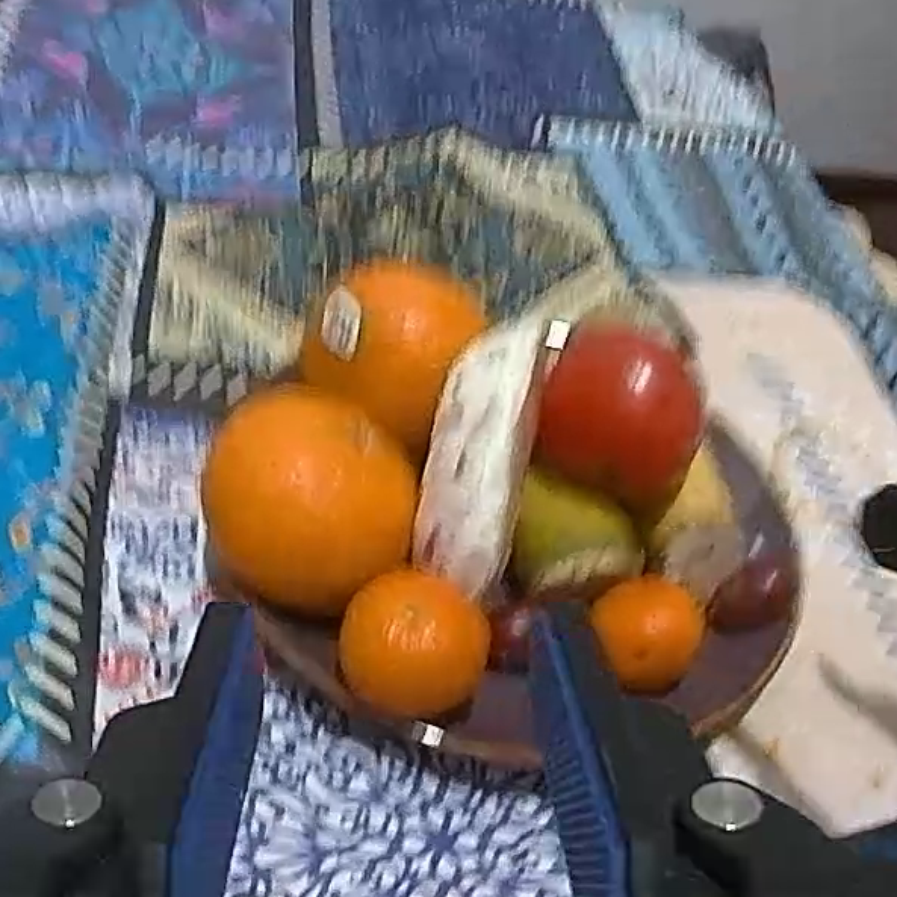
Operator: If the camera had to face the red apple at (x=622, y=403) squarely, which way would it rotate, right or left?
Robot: right
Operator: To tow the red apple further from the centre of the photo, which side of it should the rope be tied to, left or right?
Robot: right
